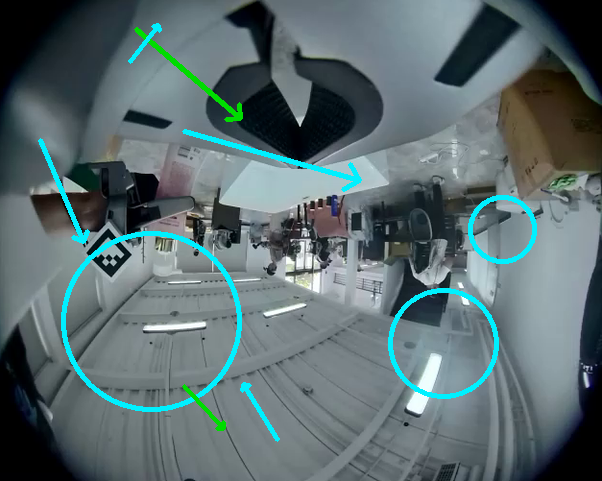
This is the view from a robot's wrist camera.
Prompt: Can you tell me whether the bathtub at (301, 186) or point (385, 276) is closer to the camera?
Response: The bathtub at (301, 186).

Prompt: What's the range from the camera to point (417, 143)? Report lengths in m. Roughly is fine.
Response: 1.0m.

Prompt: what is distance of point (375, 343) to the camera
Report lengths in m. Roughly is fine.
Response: 2.4m.

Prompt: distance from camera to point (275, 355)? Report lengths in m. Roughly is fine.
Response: 1.9m.

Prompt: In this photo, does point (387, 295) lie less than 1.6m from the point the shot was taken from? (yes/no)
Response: No.

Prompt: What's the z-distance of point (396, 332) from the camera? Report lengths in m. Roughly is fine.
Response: 2.6m.

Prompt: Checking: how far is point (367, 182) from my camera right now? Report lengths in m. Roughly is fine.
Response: 0.9m.

